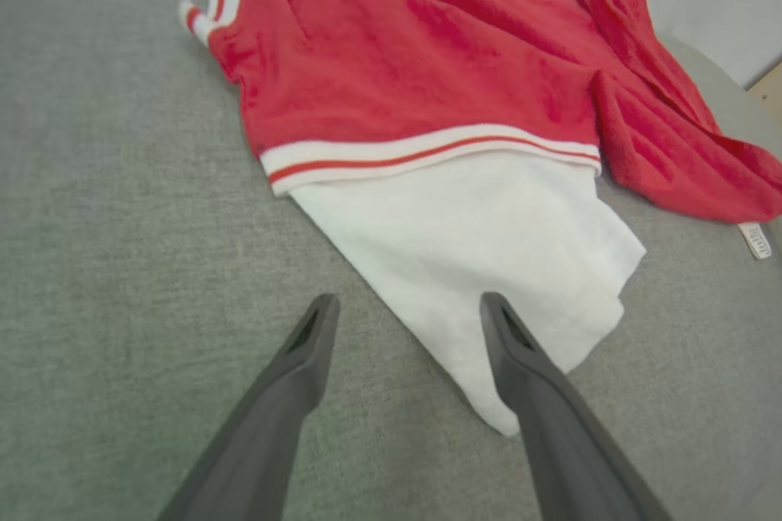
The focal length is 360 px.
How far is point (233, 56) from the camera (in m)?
0.131
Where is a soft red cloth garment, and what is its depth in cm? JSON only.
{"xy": [391, 85], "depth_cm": 15.2}
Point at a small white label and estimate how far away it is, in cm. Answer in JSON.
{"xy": [751, 232], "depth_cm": 22.8}
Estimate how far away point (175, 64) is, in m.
0.142
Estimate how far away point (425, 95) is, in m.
0.154
